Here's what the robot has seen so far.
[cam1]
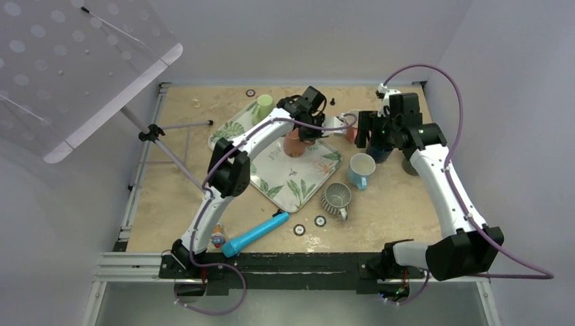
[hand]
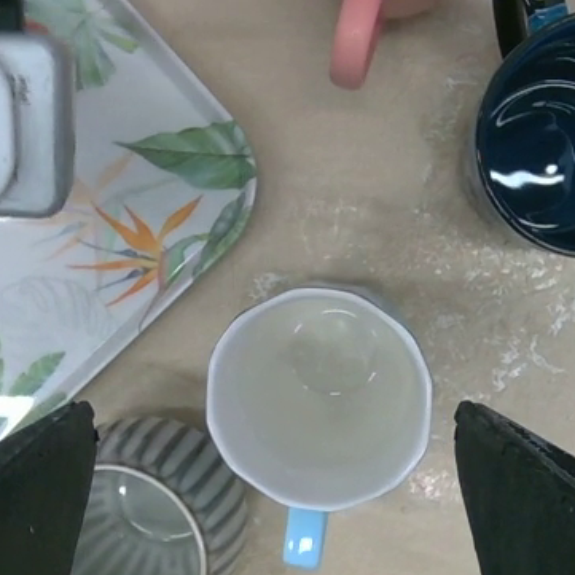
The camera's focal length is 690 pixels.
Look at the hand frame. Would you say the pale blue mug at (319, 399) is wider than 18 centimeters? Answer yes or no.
No.
